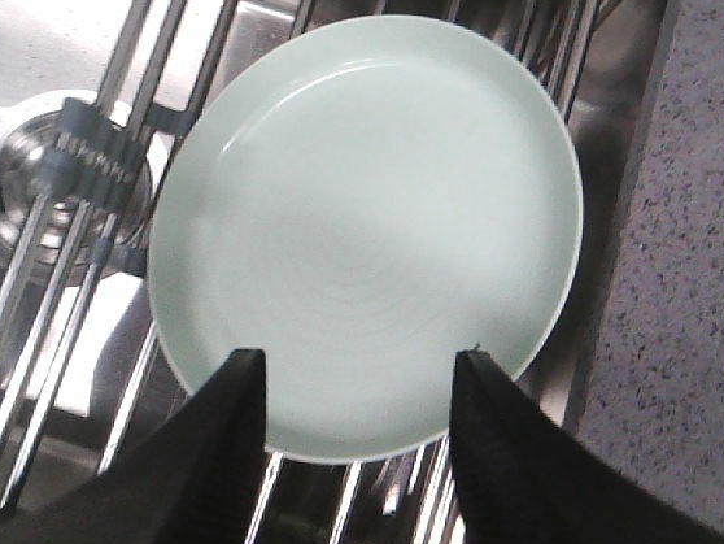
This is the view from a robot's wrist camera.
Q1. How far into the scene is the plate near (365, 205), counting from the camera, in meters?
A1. 0.267 meters.

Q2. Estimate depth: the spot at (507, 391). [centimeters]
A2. 10.0 centimeters.

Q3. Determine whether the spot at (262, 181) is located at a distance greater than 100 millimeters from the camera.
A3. Yes.

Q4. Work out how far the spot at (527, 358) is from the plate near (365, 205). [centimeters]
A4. 9.6 centimeters.

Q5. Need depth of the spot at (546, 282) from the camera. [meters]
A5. 0.219 meters.

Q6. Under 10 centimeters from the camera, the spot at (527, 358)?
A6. No.

